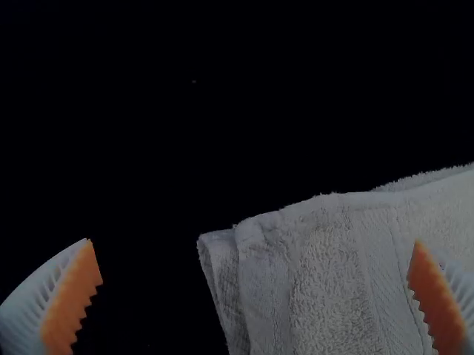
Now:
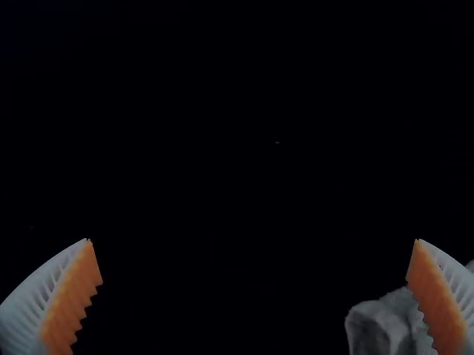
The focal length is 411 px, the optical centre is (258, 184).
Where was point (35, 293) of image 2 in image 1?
on the gripper
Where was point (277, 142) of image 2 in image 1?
[192, 82]
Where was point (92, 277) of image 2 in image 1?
on the gripper
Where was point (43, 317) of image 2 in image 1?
on the gripper
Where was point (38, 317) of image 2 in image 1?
on the gripper
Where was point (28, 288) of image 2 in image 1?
on the gripper
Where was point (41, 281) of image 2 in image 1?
on the gripper
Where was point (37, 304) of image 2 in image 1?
on the gripper
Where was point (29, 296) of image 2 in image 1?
on the gripper
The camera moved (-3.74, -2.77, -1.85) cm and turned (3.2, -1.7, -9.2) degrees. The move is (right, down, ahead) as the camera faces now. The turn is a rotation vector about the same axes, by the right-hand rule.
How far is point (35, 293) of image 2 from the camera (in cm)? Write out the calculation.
Same point in image 1: it moves with the camera, so can't triangulate
Estimated depth ≈ 9.1 cm
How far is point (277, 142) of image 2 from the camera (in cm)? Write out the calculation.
Same point in image 1: (192, 82)
Lens distortion: too large to triangulate
Estimated depth ≈ 27.3 cm
